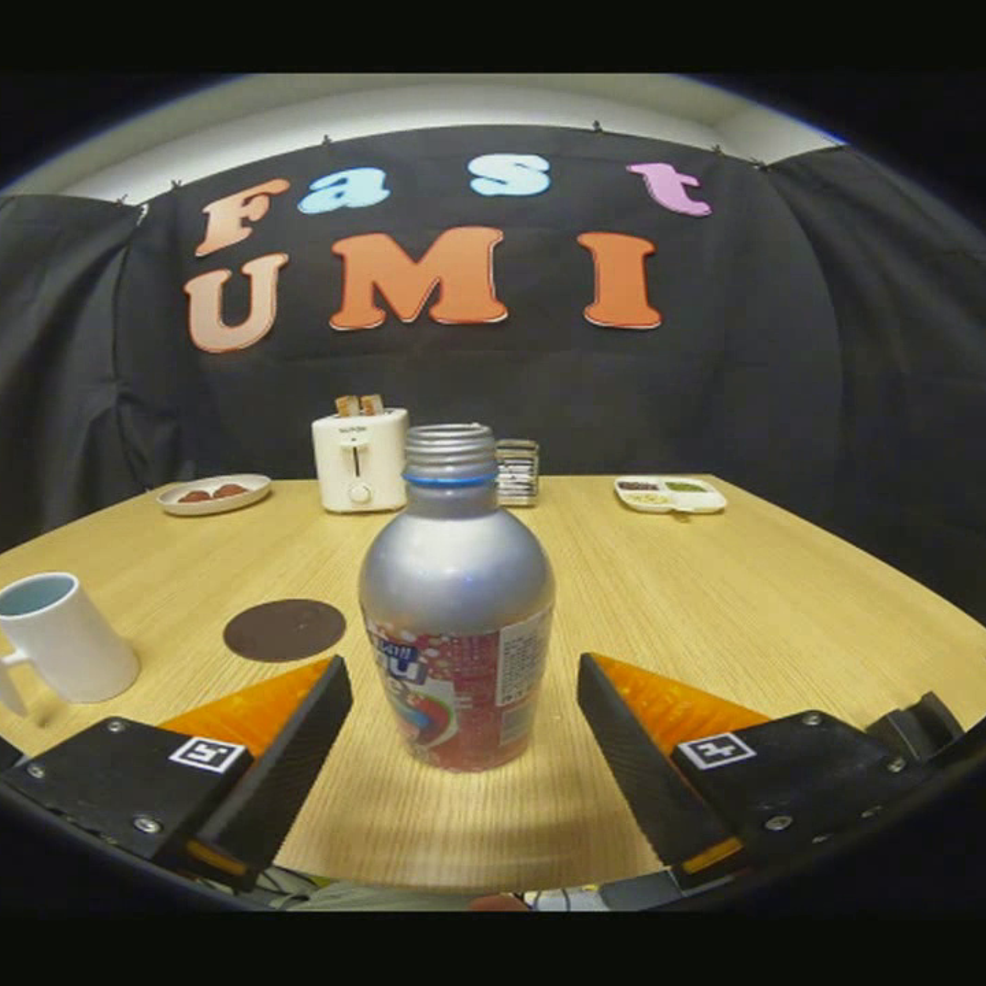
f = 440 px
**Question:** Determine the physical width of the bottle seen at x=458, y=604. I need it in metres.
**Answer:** 0.069 metres

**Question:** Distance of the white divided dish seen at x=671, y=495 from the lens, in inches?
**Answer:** 24.1 inches

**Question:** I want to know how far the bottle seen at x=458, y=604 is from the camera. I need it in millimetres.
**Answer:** 139 millimetres

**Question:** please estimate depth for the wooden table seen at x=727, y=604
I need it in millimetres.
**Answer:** 329 millimetres

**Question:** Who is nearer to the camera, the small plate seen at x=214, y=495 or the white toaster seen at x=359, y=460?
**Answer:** the white toaster

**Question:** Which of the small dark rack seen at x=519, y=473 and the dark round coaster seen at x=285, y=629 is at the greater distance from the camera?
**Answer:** the small dark rack

